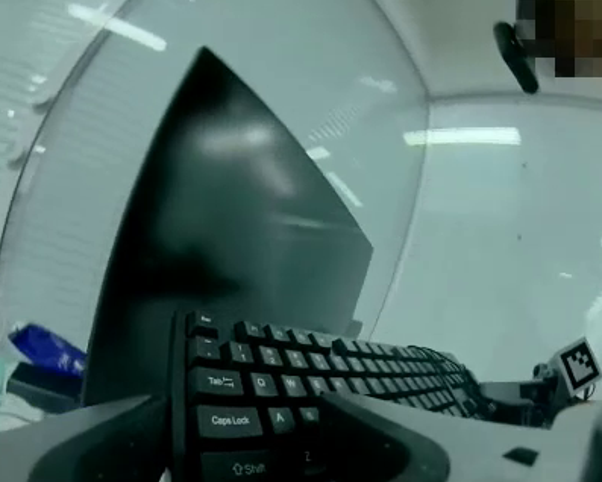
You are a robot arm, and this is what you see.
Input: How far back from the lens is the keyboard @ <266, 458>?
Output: 68 millimeters
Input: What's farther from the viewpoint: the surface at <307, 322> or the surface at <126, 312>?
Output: the surface at <307, 322>
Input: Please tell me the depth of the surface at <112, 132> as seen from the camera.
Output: 299 millimeters
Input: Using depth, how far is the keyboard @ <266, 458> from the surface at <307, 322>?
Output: 346 millimeters
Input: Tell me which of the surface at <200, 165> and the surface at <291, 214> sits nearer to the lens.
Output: the surface at <200, 165>
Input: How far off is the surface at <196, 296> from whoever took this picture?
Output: 203 millimeters
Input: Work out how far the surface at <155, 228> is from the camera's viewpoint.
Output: 164 millimeters
